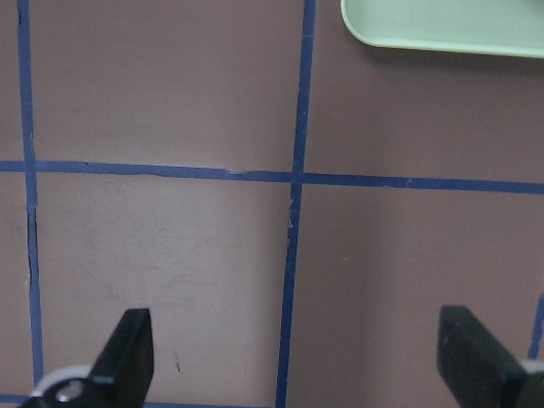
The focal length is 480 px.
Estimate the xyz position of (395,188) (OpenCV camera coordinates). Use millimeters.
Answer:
(108, -14, 424)

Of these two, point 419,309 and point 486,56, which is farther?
point 419,309

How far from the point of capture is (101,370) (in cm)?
10.9

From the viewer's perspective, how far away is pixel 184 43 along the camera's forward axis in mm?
395

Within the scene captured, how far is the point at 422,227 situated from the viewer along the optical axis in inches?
16.99

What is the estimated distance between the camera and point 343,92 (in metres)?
0.406

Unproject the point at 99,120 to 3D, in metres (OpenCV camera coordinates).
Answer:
(-0.148, -0.072, 0.407)

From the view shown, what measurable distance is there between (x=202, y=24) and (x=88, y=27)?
9.5cm

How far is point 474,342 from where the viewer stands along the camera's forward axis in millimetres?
121

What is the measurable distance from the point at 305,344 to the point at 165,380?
140 mm

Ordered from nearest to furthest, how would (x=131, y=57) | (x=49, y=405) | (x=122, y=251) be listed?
(x=49, y=405) < (x=131, y=57) < (x=122, y=251)

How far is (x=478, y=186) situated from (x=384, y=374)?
0.197 m

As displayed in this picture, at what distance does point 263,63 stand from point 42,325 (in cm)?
31.6

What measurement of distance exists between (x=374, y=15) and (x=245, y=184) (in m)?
0.176

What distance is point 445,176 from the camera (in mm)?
422

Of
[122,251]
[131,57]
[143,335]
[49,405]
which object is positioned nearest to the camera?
[49,405]

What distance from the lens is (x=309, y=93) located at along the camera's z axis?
40.5 cm

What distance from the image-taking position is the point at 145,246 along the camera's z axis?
430 mm

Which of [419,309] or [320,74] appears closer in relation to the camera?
[320,74]

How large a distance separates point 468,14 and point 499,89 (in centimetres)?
6.7

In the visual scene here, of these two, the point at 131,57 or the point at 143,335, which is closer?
the point at 143,335

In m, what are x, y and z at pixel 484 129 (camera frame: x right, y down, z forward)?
(0.182, -0.064, 0.414)

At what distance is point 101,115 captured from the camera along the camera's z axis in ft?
1.332
